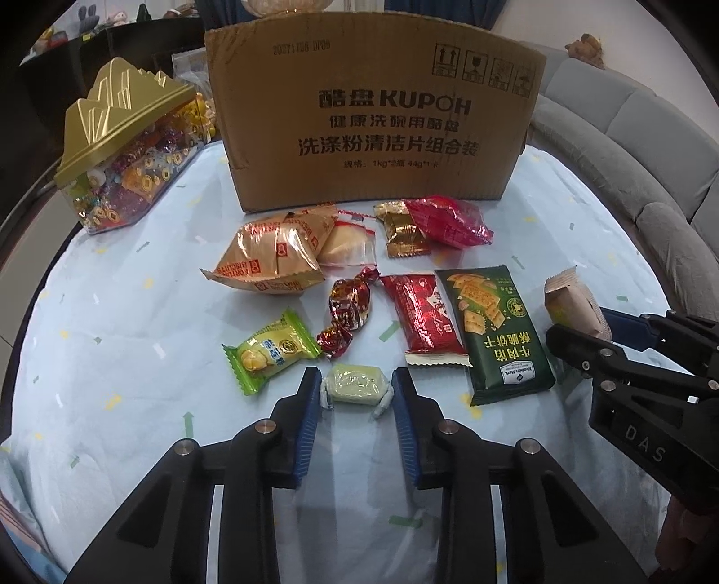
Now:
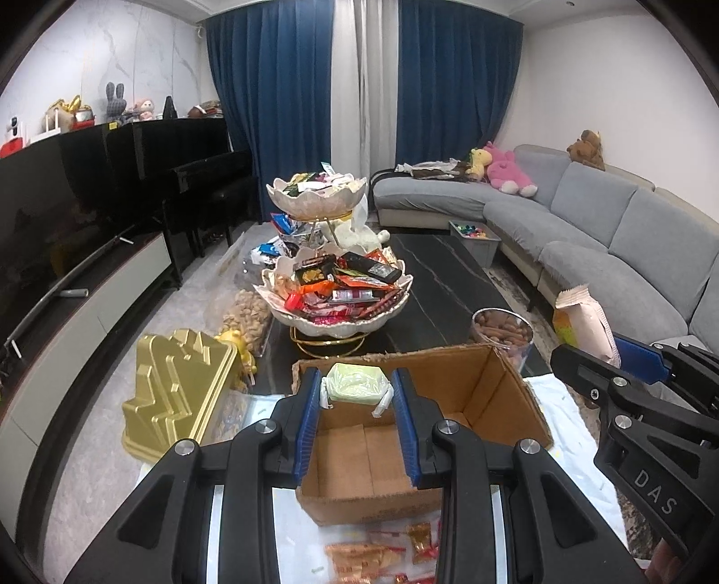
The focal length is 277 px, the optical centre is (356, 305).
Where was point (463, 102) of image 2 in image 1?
out of view
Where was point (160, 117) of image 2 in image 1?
[133, 21]
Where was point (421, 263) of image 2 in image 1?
hidden
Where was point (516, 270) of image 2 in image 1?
hidden
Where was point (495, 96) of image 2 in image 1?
out of view
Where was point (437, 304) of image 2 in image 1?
hidden
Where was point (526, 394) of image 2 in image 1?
[500, 46]
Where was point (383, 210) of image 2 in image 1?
hidden
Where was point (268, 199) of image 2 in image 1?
hidden
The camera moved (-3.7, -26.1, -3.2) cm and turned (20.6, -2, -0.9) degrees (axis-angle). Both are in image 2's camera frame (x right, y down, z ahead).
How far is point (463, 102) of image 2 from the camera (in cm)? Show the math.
Match in image 1: out of view, so can't triangulate
Depth by eye ≈ 190.4 cm
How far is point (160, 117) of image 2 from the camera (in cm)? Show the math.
Match in image 1: (133, 21)
Lens distortion: too large to triangulate
Depth by eye ≈ 117.6 cm
